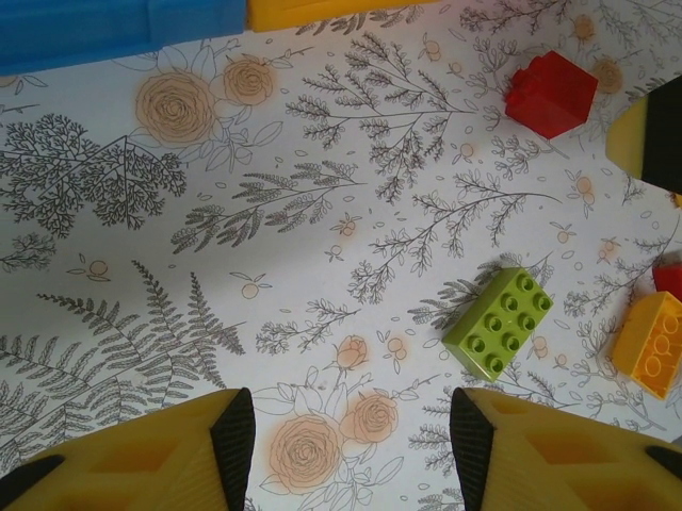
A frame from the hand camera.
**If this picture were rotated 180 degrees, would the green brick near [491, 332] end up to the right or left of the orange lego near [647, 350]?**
Right

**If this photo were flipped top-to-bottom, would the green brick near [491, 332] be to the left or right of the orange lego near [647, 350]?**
Left

